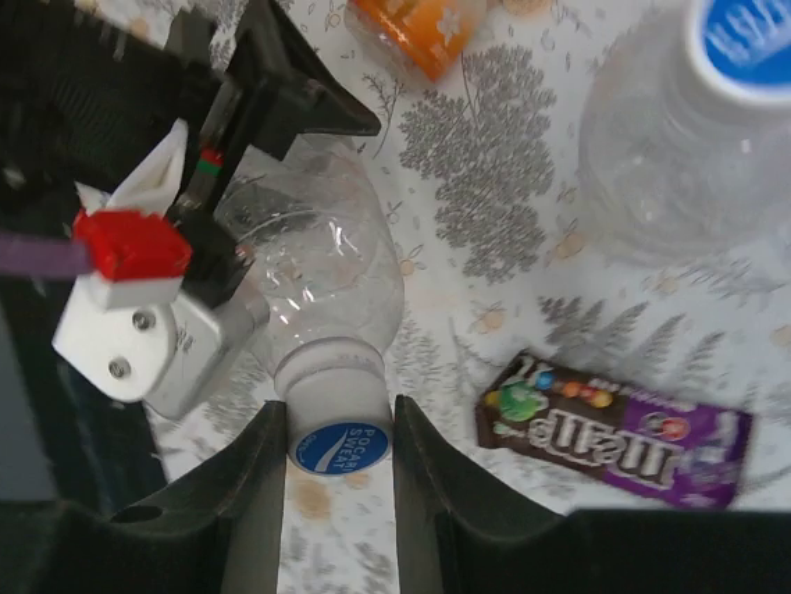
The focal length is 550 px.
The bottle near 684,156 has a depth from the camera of 12.5 centimetres.
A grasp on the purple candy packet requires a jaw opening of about 5.2 centimetres.
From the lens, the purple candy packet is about 27.4 centimetres away.
